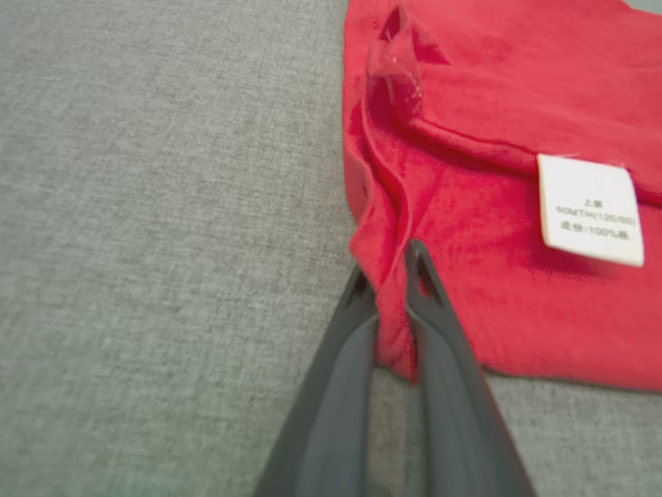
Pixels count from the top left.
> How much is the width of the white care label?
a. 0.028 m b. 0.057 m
a. 0.028 m
